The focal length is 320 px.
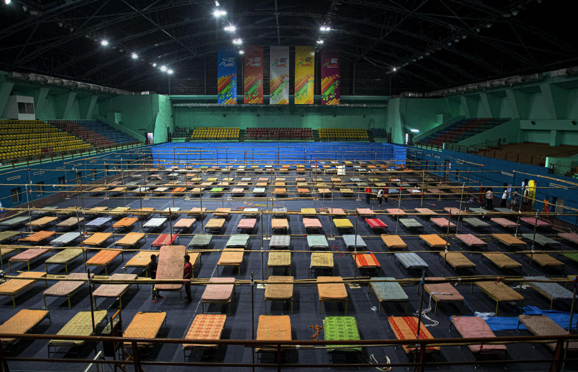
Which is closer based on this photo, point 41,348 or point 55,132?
point 41,348

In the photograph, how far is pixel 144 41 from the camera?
29693 mm

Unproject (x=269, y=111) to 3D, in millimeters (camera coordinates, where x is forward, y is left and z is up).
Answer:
(41798, 2513, 9717)

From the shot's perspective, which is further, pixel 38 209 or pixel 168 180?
pixel 168 180

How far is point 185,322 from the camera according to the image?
793cm

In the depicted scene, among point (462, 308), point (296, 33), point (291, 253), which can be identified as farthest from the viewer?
point (296, 33)

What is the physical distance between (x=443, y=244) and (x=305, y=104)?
2775cm

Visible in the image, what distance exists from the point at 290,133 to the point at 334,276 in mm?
32322

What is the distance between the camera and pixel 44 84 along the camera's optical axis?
87.8 feet

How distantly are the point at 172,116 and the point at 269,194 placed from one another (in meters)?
26.6

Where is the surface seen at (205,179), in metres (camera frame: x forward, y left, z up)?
(23.19, 6.04, 0.48)

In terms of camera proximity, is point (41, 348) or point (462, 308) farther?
point (462, 308)

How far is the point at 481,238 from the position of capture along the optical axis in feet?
44.8

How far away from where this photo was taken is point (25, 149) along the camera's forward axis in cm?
2149

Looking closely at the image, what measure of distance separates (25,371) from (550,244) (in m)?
15.4

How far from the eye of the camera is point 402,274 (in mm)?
10528

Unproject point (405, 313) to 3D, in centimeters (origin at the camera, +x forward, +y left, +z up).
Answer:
(832, -299, -327)

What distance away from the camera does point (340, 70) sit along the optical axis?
3910 cm

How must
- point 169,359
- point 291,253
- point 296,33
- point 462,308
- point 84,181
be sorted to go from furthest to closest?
point 296,33
point 84,181
point 291,253
point 462,308
point 169,359

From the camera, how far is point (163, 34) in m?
29.7

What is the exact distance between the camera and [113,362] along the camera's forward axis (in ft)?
11.8

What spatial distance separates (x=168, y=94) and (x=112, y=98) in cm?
628

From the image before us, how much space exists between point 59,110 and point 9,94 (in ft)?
25.3
